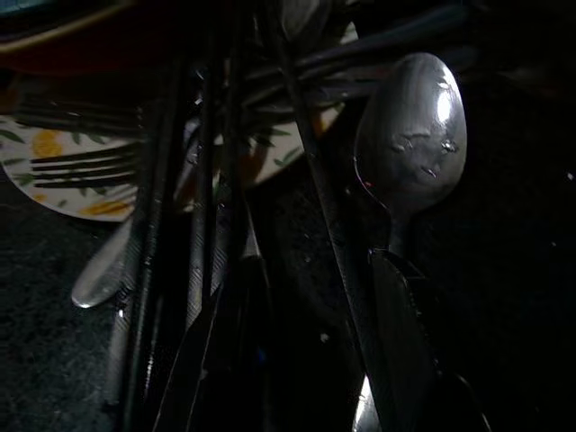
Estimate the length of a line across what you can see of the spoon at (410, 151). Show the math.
True span ≈ 4.4 cm
Edges: (362, 116), (455, 185)
Span in pixels = √((455 - 362)² + (185 - 116)²) = 116 px
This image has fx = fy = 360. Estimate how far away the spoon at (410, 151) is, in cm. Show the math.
Depth = focal length × true span / span in pixels = 360 × 4.4 / 116 = 13.7 cm
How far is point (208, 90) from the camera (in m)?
0.154
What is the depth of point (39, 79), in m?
0.190
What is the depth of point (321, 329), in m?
0.104
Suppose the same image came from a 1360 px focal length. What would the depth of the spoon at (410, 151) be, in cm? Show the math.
Depth = focal length × true span / span in pixels = 1360 × 4.4 / 116 = 51.6 cm
